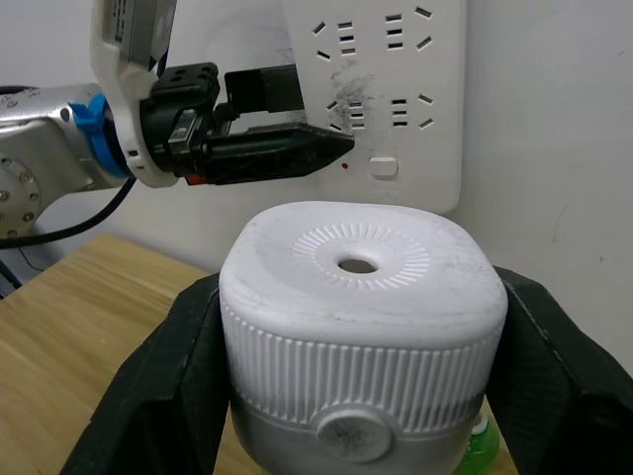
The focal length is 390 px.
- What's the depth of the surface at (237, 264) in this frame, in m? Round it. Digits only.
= 0.07
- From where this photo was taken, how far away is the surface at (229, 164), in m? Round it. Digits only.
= 0.20
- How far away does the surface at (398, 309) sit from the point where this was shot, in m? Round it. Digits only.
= 0.06
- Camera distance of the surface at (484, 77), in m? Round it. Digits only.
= 0.21
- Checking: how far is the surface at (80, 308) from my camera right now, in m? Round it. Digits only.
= 0.46
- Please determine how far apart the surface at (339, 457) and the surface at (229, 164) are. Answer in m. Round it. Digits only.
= 0.16
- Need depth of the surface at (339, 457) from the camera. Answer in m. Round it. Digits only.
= 0.07
